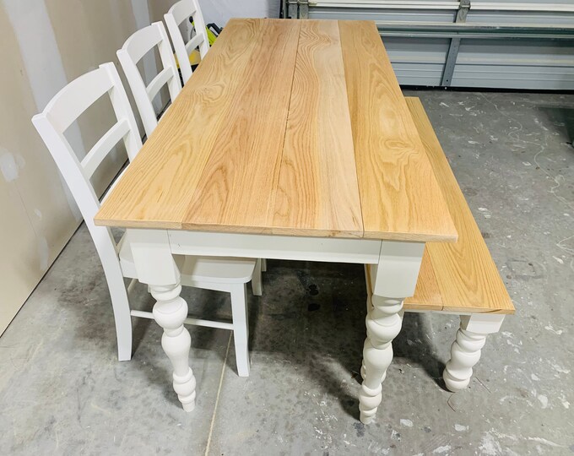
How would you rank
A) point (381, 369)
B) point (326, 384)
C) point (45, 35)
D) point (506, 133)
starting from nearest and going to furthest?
1. point (381, 369)
2. point (326, 384)
3. point (45, 35)
4. point (506, 133)

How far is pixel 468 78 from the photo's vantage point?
3.58 meters

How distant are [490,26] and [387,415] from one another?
118 inches

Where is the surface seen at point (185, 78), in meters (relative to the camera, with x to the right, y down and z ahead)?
(-0.45, -0.66, 1.97)

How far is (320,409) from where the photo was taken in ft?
4.68

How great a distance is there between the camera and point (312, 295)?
6.04 feet

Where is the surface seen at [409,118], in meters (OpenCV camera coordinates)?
(0.36, -0.32, 1.33)

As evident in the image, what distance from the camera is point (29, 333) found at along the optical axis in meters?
1.66

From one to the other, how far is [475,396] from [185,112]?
130cm

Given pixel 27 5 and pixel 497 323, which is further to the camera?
pixel 27 5

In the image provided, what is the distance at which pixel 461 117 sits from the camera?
10.5 ft

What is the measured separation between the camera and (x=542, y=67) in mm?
3496

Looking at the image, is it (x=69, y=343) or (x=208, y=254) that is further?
(x=69, y=343)

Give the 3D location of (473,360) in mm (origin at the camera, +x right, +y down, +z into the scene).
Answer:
(567, 401, 1358)

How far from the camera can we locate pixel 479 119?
3.19 meters

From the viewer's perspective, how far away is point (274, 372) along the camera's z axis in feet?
5.05

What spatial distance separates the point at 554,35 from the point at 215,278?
130 inches

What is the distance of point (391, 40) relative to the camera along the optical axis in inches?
136

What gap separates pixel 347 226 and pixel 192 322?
0.71 metres

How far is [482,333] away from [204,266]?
32.2 inches

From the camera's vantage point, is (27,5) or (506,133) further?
(506,133)

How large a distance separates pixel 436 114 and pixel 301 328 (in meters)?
2.23

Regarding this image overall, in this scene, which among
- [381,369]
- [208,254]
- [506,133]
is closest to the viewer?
[208,254]
